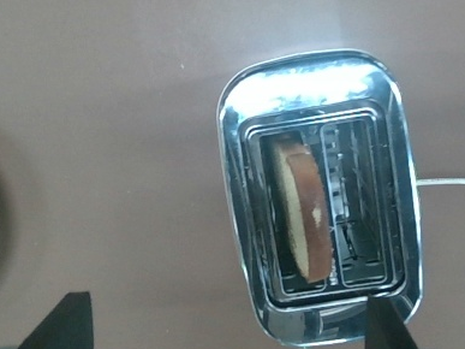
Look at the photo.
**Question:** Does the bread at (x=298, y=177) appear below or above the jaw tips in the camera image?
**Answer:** In the camera image, the bread at (x=298, y=177) is above the jaw tips.

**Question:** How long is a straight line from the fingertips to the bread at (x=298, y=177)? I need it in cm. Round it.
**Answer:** Around 18 centimetres to the bread at (x=298, y=177).

